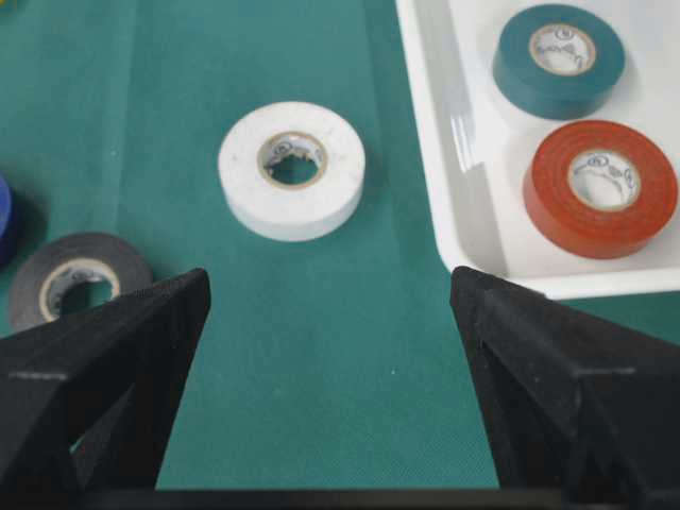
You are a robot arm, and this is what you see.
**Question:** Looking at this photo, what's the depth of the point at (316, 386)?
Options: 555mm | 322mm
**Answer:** 322mm

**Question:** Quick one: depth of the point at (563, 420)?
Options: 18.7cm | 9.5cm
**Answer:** 9.5cm

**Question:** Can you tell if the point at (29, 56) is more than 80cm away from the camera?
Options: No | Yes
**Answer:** No

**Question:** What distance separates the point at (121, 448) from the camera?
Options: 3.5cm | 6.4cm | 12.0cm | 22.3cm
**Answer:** 12.0cm

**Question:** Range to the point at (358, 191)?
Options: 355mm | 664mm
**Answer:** 355mm

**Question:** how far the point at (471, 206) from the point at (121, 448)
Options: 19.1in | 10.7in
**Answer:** 10.7in

